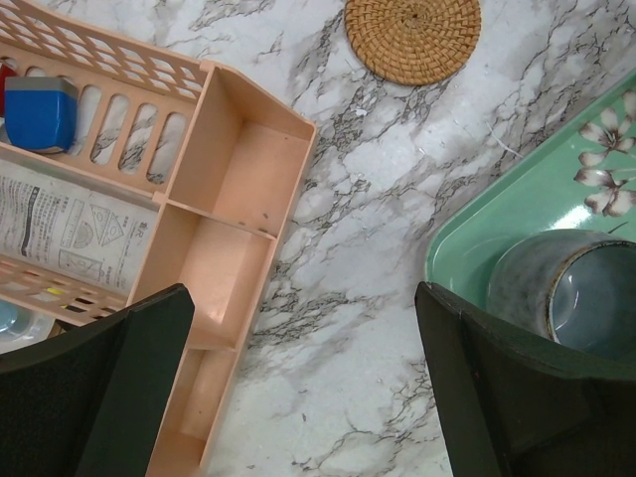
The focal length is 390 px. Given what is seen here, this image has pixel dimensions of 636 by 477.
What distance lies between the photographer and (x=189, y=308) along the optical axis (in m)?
0.15

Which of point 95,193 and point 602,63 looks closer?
point 95,193

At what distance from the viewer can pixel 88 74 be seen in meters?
0.30

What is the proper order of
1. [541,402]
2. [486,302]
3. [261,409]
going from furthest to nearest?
[261,409], [486,302], [541,402]

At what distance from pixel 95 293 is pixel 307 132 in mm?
192

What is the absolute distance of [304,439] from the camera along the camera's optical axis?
29.8 cm

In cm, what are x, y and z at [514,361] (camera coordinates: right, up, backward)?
(3.8, -2.3, -7.7)

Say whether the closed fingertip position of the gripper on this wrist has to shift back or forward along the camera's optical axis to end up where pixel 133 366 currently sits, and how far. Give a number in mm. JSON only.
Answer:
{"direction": "back", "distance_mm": 46}

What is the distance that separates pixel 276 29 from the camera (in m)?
0.31

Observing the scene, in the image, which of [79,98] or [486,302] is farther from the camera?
[79,98]

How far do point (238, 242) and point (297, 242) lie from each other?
4.5 cm

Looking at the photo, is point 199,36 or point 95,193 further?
point 199,36

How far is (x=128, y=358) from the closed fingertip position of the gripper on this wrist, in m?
0.07

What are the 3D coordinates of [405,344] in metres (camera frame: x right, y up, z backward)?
(0.065, -0.078, -0.301)

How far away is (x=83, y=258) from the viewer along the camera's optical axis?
0.943 feet

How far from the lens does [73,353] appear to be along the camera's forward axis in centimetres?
8.1

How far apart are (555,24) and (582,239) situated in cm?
19.9

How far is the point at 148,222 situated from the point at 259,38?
0.17 m

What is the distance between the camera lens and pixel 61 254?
288 millimetres

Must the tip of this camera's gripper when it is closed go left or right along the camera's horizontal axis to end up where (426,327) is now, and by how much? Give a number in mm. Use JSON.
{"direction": "right", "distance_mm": 44}

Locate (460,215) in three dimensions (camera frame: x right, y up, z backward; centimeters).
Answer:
(10.4, 2.1, -29.1)

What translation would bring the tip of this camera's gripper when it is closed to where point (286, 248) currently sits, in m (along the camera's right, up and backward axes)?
(-0.020, 0.014, -0.154)

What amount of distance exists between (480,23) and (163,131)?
10.48 inches

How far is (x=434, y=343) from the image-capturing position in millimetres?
128

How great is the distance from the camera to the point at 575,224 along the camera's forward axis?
300mm

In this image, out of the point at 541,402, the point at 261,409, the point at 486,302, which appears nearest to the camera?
the point at 541,402

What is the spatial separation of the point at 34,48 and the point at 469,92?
337 mm
